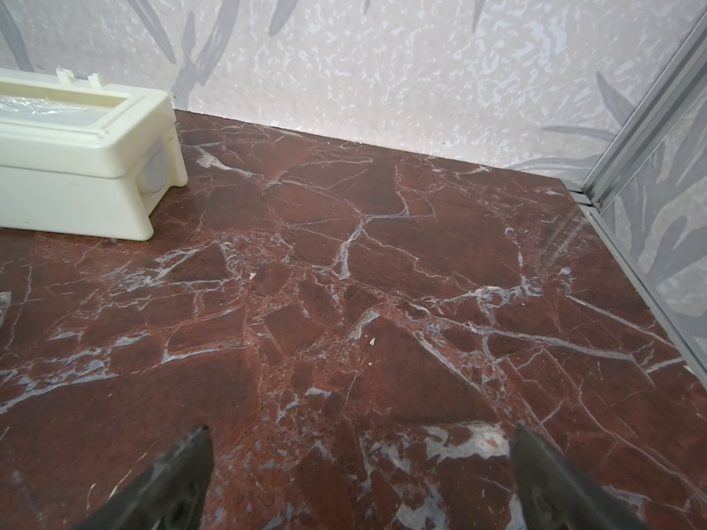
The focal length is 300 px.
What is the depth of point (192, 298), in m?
0.21
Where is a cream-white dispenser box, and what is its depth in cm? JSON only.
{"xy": [59, 166], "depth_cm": 18.6}
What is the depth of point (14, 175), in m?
0.19
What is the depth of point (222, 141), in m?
0.35
